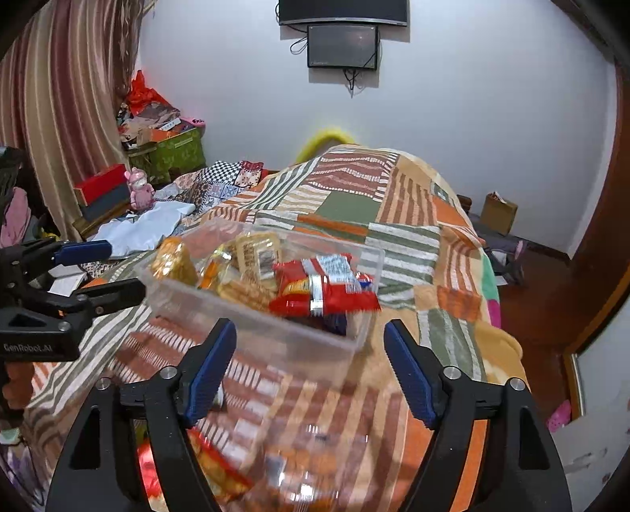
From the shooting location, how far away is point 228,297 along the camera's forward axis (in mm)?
231

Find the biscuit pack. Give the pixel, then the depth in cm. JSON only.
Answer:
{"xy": [256, 252], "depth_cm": 28.6}

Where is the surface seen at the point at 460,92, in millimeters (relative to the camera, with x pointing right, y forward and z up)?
(846, 999, 945)

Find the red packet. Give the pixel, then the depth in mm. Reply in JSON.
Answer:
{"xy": [323, 288], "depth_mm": 197}

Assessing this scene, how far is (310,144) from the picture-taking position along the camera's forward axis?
1472 millimetres

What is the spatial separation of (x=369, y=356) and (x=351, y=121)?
1437mm

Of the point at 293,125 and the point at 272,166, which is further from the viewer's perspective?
the point at 272,166

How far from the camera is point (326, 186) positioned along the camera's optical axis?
532 millimetres

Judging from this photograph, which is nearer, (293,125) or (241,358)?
(241,358)

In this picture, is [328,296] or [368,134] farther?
[368,134]

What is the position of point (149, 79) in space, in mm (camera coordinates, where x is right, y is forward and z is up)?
(-1389, 1317, 1519)

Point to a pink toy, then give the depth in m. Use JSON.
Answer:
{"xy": [140, 189], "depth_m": 0.878}

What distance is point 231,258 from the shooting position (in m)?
0.28

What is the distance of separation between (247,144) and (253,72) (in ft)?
1.76

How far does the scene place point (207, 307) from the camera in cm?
20.6

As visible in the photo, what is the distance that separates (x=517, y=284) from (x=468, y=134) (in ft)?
3.11

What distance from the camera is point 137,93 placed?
1.27 meters

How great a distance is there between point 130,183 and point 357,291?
1.13m

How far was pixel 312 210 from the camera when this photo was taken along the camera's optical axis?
0.46m

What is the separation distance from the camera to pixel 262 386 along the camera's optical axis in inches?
8.13

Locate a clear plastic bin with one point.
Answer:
(275, 340)
